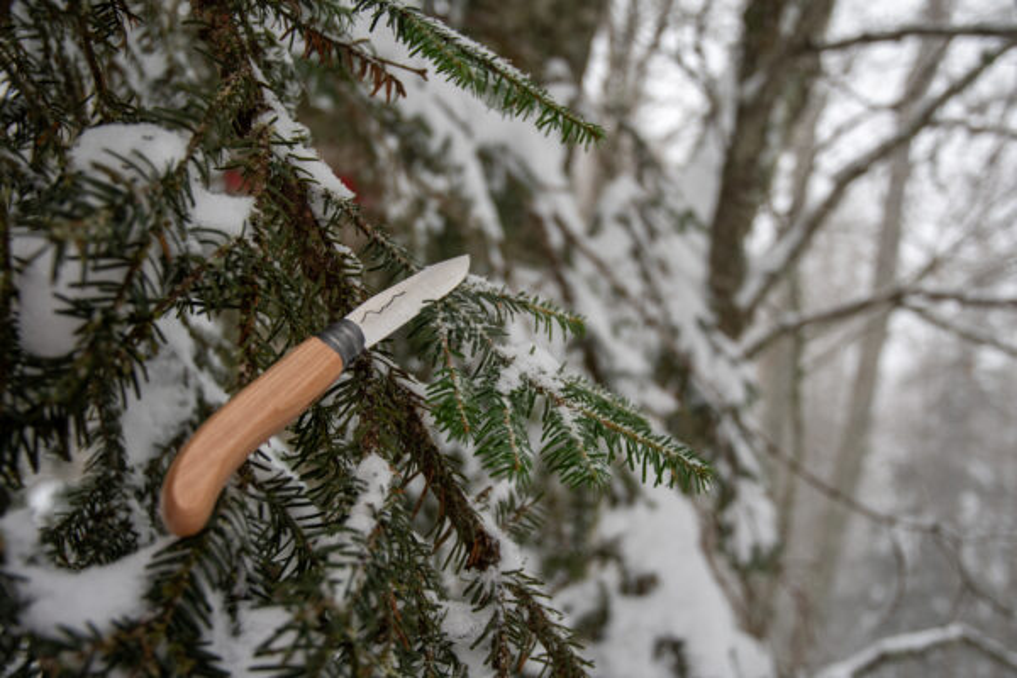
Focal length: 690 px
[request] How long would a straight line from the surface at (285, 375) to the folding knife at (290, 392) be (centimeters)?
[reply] 0.8cm
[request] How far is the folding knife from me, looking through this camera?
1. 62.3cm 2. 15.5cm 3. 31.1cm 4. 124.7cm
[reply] 3
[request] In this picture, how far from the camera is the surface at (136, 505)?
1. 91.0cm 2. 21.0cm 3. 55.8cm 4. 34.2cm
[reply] 4
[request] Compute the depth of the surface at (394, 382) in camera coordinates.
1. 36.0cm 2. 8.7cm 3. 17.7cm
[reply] 1
